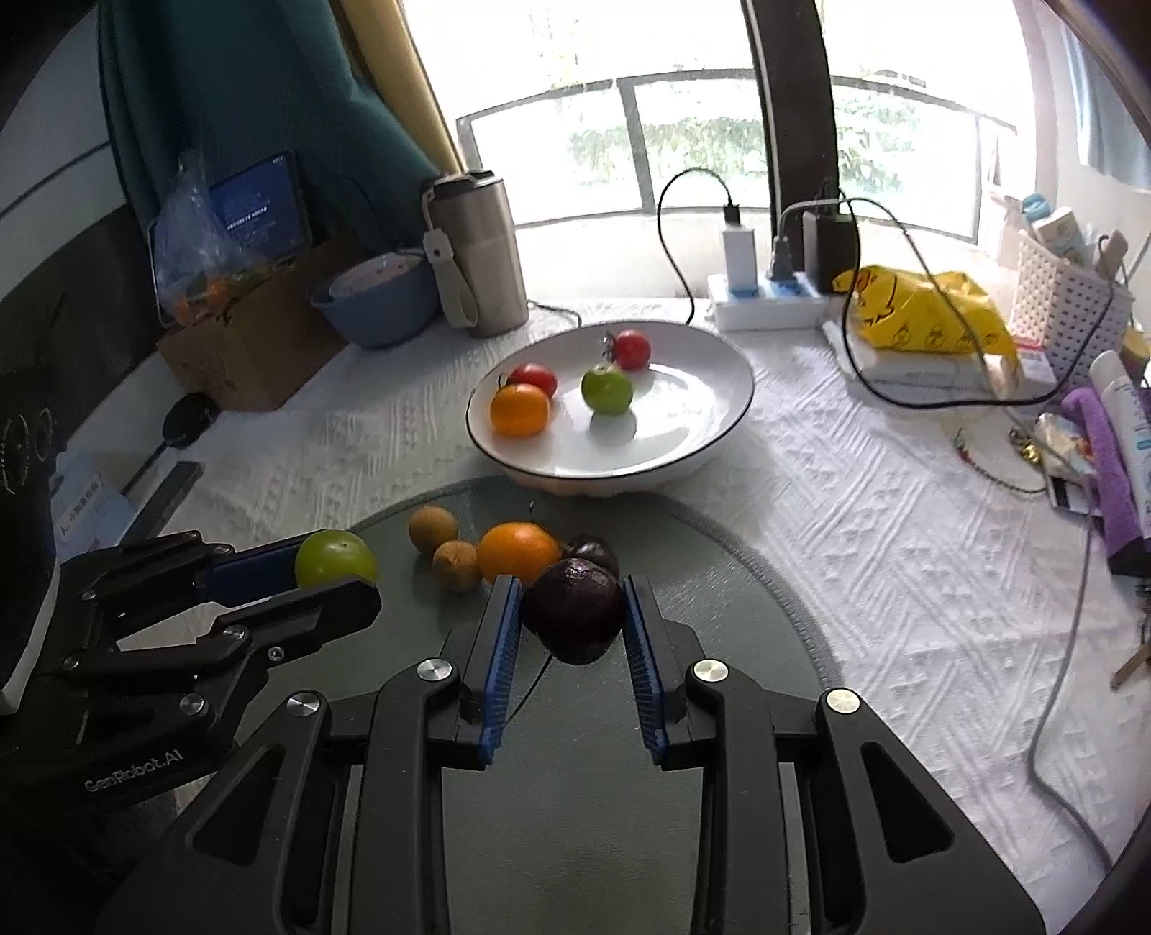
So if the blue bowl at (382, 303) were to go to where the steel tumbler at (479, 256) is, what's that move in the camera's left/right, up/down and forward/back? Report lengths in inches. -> right 4.3, then up 0.9, then back 1.6
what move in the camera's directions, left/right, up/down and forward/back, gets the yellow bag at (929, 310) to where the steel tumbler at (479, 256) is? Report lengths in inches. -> left 12.6, then up 3.4, then forward 6.1
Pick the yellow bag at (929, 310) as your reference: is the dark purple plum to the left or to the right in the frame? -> left
